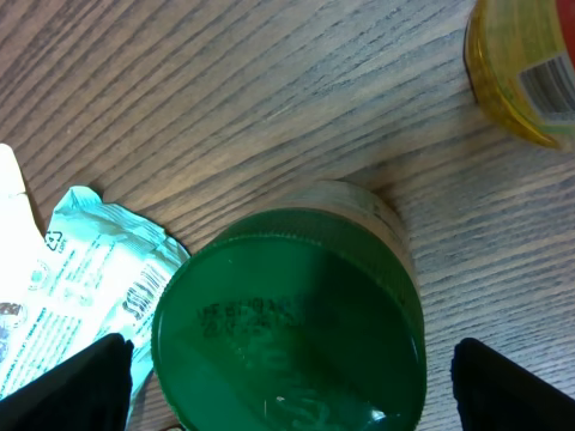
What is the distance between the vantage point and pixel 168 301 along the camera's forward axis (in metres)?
0.09

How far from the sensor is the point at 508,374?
0.07 metres

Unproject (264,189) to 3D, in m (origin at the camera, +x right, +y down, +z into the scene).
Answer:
(-0.010, -0.011, 0.169)

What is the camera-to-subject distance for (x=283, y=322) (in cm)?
8.4

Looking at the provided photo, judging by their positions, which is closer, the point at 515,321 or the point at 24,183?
the point at 515,321

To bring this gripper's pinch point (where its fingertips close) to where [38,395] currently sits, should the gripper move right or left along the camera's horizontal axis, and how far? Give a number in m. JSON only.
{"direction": "left", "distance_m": 0.045}

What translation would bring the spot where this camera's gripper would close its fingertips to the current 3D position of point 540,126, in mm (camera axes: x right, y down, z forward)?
(67, -59, 9)

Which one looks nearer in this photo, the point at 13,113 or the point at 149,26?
the point at 149,26

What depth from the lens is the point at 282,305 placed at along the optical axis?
0.08m

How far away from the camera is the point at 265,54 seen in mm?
157

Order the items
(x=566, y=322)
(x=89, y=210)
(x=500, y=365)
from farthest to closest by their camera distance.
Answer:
(x=89, y=210) → (x=566, y=322) → (x=500, y=365)

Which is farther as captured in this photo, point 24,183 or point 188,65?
point 24,183

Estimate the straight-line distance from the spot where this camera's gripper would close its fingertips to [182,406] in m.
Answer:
0.03

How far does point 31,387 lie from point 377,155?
129 millimetres

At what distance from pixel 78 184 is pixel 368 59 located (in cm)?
14.8

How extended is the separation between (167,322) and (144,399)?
15.0cm

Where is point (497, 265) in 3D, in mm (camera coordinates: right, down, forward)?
(84, 20, 151)

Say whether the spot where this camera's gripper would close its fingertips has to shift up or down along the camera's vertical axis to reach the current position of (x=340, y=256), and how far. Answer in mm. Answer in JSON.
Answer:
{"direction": "up", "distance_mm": 26}

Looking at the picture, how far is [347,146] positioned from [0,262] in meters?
0.18

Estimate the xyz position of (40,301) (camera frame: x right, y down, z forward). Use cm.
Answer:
(-10.7, 3.7, 17.2)

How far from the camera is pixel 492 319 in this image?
156mm

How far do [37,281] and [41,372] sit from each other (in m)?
0.04

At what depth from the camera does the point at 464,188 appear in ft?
0.49

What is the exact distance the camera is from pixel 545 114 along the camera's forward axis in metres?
0.09

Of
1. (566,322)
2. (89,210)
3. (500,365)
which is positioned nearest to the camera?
(500,365)

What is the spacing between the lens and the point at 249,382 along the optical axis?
88 mm

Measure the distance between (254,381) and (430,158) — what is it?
0.11 metres
